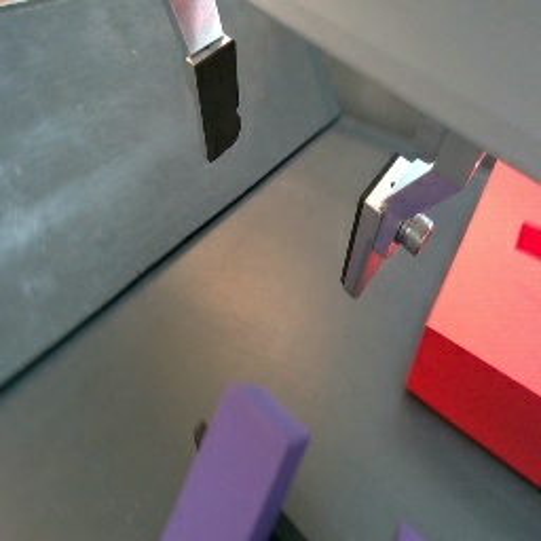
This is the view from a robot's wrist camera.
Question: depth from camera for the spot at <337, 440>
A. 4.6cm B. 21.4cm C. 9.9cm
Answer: B

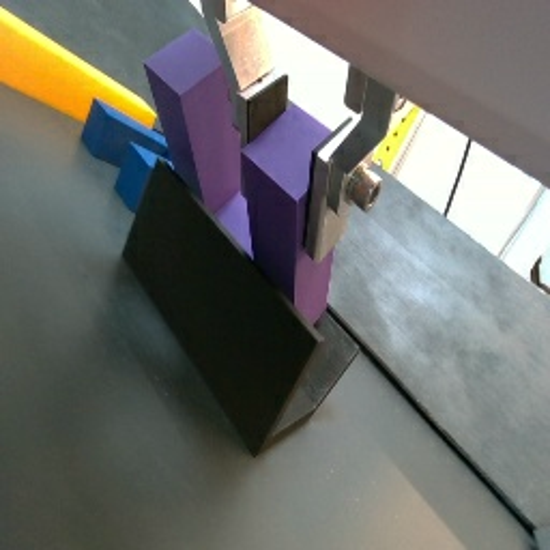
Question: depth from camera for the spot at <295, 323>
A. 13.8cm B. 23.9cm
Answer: A

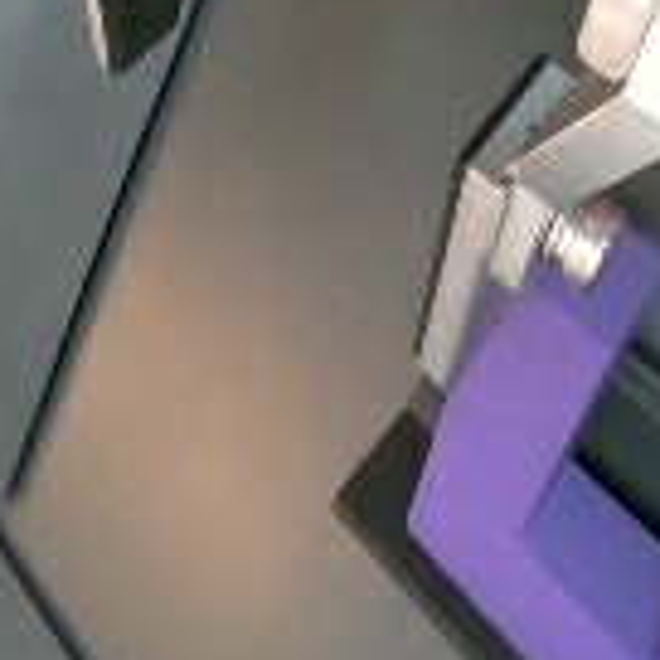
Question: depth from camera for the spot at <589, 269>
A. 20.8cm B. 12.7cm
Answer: B

